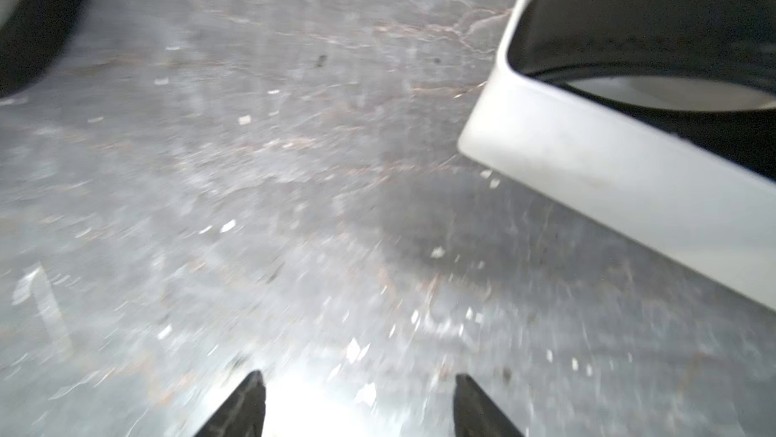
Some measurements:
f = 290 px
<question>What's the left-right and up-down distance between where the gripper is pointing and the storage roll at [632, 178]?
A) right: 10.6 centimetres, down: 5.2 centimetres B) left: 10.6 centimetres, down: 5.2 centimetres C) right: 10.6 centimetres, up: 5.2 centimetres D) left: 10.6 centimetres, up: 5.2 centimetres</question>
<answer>C</answer>
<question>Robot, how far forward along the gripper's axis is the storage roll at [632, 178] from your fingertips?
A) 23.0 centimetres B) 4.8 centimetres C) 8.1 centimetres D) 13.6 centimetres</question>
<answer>B</answer>
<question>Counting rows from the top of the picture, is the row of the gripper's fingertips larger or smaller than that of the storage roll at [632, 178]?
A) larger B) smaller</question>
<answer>A</answer>
